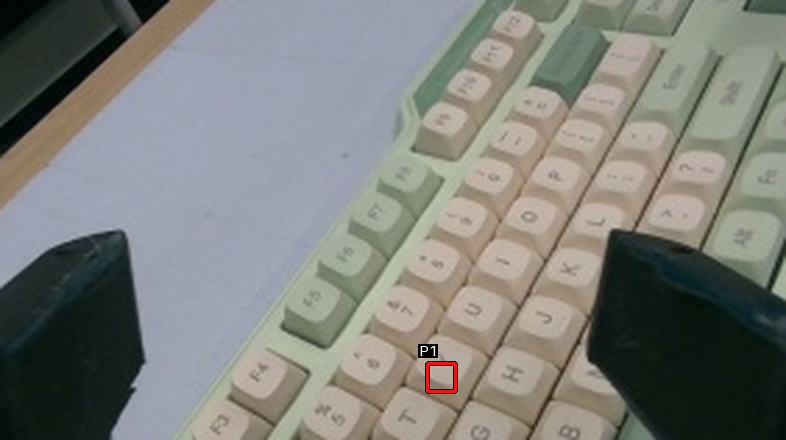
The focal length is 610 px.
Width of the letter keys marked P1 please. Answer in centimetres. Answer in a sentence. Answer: In reality, the letter keys marked P1 is 1.7 centimetres wide.
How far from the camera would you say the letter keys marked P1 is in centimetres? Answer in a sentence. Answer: The letter keys marked P1 lies at roughly 16.7 centimetres from the camera.
